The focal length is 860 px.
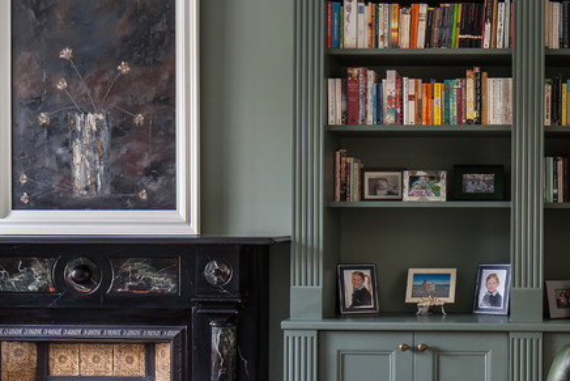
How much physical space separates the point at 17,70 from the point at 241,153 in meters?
1.14

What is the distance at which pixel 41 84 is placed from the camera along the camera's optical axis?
409 centimetres

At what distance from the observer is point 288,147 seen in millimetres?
4178

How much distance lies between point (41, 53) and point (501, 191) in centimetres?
226

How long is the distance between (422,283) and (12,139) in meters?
2.08

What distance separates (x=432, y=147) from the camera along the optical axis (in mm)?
4254

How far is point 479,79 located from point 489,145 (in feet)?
1.30

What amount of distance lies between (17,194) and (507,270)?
2330 millimetres

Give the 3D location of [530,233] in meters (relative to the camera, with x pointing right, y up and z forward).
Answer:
(1.09, -0.20, 3.93)

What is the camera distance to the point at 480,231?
4.24 metres

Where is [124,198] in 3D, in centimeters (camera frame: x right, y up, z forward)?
(-76, -4, 407)

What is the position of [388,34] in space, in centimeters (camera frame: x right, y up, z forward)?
(47, 70, 399)

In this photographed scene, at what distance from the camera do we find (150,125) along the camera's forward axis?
4.09 meters

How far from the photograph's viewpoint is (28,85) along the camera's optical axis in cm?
409

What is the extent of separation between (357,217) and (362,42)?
85 cm

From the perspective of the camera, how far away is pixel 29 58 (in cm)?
409

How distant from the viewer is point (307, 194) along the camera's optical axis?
154 inches

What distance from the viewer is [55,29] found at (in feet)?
13.4
